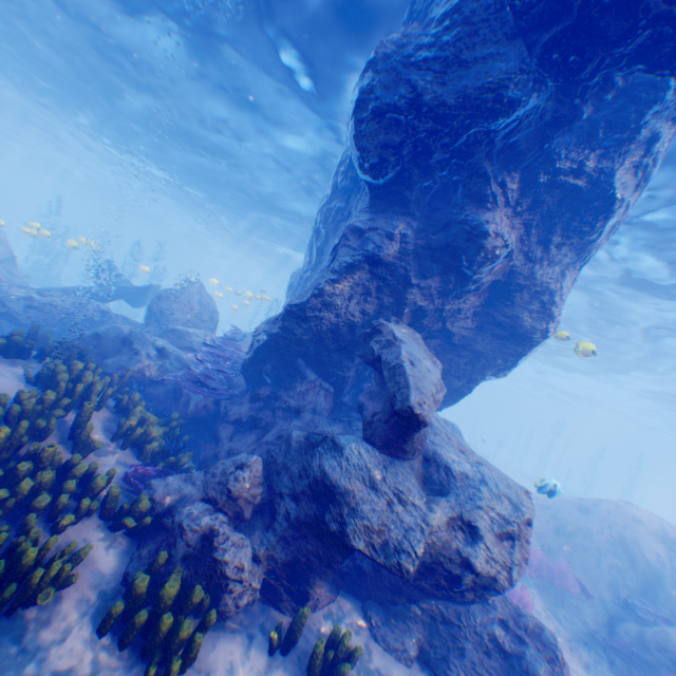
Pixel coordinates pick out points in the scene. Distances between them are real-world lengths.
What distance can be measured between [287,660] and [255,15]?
49.8 feet

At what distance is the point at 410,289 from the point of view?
7.59 metres

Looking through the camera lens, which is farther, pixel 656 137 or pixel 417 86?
pixel 656 137

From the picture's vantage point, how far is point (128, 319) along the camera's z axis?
15508mm

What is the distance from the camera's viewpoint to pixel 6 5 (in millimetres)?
14469

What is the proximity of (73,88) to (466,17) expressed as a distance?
23.8 m

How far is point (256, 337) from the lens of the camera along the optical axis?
8367mm

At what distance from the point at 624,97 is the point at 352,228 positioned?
5.59m

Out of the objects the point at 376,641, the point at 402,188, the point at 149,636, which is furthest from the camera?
the point at 402,188

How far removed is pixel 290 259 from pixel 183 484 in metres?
34.4

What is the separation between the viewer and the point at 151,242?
7556 centimetres

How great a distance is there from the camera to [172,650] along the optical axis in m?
3.82

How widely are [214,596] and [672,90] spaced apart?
11.3 meters

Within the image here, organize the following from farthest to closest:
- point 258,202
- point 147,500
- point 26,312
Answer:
point 258,202 → point 26,312 → point 147,500

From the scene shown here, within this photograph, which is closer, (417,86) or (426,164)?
(417,86)

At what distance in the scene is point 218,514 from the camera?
4.81 m

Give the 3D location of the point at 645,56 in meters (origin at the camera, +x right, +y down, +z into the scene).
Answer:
(4.47, -4.09, 4.91)

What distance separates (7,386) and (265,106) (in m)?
13.4

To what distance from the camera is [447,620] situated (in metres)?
5.72

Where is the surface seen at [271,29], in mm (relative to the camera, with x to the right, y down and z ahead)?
(-2013, -9419, 10305)

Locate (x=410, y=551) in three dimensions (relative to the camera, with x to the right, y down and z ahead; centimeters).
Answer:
(99, 293, 463)

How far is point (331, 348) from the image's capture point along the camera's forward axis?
26.0ft

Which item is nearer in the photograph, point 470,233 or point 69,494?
point 69,494
